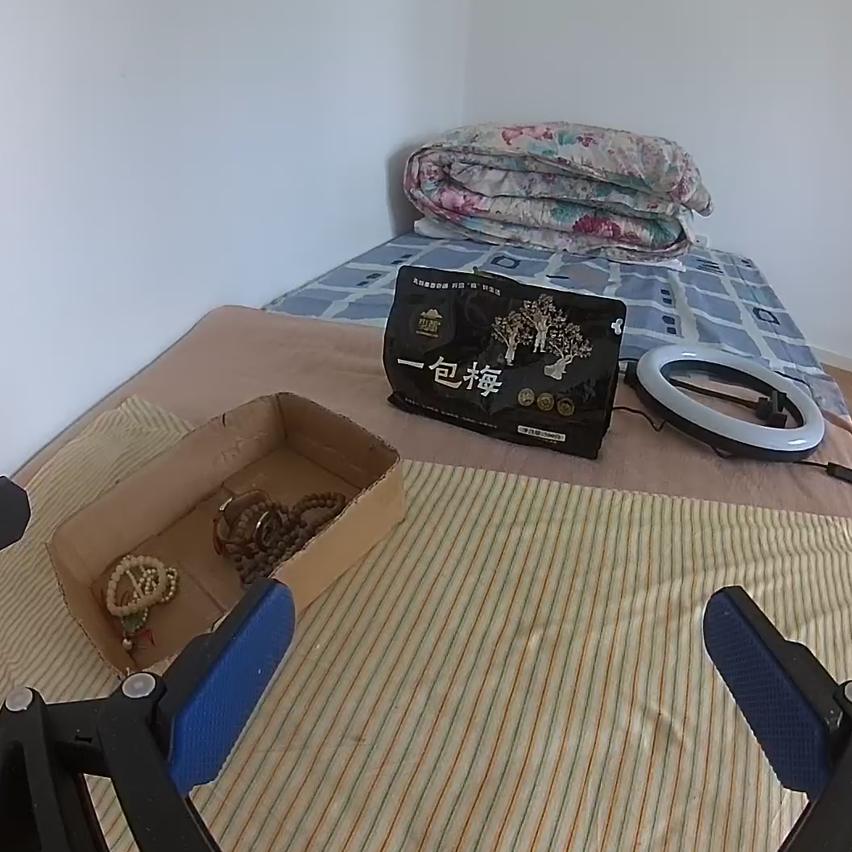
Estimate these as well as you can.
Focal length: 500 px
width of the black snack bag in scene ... 152 millimetres
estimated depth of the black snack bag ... 472 millimetres
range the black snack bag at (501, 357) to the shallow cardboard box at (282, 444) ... 229 millimetres
